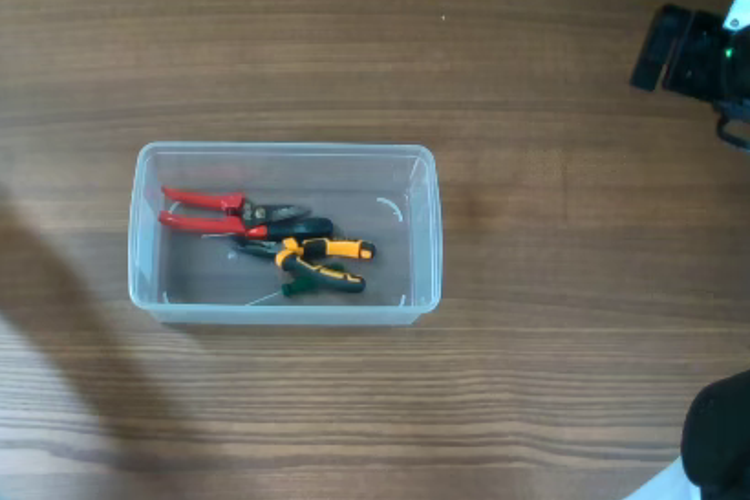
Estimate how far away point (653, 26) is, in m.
0.684
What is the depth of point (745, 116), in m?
0.675
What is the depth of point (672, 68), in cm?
66.9
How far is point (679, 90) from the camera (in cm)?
67.1
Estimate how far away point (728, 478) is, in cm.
47.4
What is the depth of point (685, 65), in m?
0.667
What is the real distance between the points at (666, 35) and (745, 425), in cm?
36.6
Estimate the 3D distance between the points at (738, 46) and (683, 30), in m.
0.067
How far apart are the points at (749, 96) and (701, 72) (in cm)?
5.3
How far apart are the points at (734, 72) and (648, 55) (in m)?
0.079
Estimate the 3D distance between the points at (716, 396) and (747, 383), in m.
0.035
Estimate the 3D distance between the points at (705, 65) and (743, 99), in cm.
4.7
